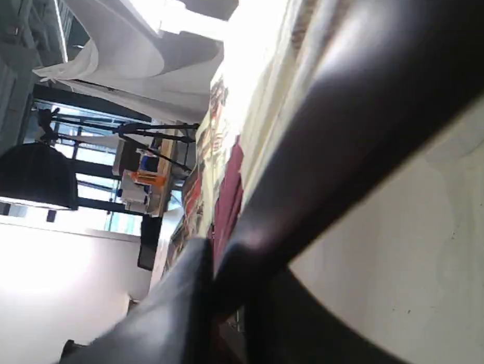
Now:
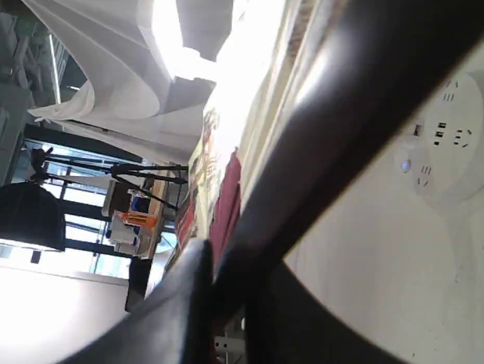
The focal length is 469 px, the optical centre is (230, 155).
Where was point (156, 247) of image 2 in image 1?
[166, 205]
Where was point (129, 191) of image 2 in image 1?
[137, 150]
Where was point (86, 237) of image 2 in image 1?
[98, 195]
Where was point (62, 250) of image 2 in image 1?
[75, 209]
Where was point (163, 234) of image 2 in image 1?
[173, 193]
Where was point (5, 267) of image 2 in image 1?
[20, 226]
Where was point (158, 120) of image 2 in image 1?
[164, 79]
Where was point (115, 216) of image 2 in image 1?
[125, 175]
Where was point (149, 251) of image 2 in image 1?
[159, 209]
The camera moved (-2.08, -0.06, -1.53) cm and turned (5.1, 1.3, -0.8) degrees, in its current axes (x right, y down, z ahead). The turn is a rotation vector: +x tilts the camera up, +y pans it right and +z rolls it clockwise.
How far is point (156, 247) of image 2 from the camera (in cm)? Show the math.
Match in image 1: (166, 205)
Lens distortion: small
With the camera's turn undone = (166, 205) rotated by (-5.1, -1.3, 0.8) degrees = (153, 247)
Disparity in x = 153 - 156 = -3 px, too small to triangulate
Depth ~ 308.8 cm
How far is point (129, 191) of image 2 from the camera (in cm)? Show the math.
Match in image 1: (137, 150)
Lens distortion: small
With the camera's turn undone = (137, 150) rotated by (-5.1, -1.3, 0.8) degrees = (125, 191)
Disparity in x = 125 - 129 = -4 px, too small to triangulate
Depth ~ 349.0 cm
